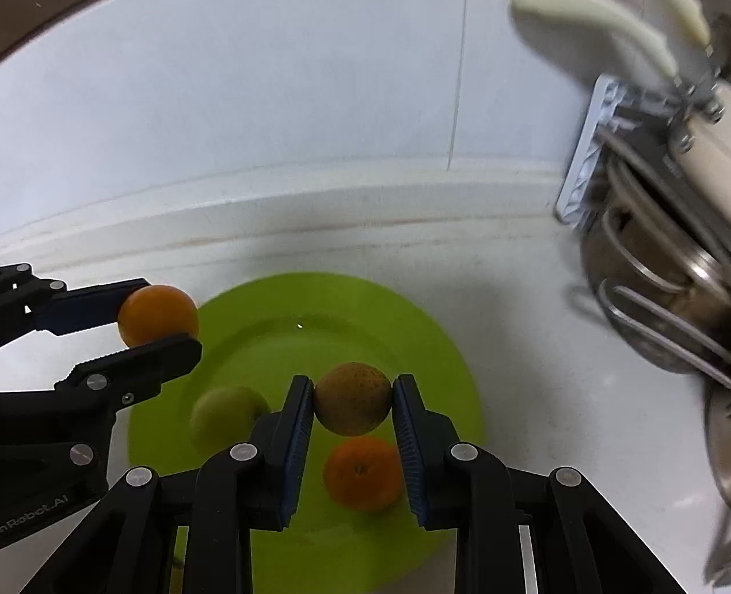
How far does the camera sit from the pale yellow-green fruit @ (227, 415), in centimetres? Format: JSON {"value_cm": 16.4}
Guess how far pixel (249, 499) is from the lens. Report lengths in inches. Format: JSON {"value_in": 2.6}
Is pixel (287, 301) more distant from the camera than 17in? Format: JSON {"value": false}
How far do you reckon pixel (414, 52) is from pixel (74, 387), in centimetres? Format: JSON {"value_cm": 28.6}
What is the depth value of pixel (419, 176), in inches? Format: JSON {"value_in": 11.9}
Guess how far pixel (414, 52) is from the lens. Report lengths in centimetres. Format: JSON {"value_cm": 22.0}
